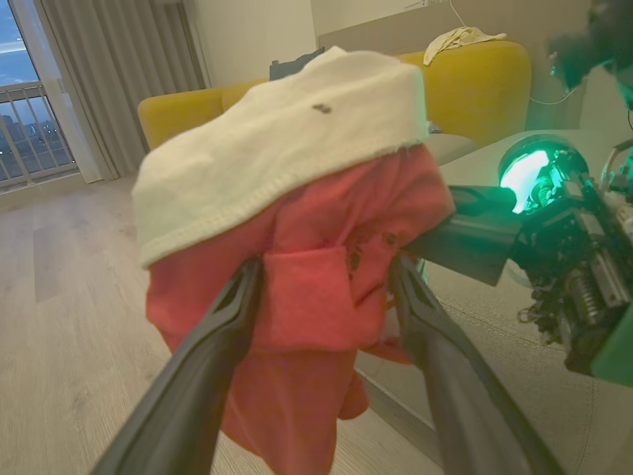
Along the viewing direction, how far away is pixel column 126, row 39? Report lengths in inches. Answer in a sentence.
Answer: Looking through the camera, pixel column 126, row 39 is about 120.2 inches away.
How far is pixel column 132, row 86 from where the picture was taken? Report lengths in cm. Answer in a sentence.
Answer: From the lens, pixel column 132, row 86 is about 317.7 centimetres away.
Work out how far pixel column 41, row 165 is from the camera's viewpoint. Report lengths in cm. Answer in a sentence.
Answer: Pixel column 41, row 165 appears at a camera distance of 303.2 centimetres.
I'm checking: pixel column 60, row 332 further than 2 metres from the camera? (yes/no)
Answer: no
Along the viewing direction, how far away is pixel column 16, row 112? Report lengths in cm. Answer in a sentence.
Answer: The estimated depth of pixel column 16, row 112 from the camera is 283.0 centimetres.
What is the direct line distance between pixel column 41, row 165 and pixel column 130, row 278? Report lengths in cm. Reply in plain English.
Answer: Straight-line distance, pixel column 41, row 165 to pixel column 130, row 278: 262.8 centimetres.
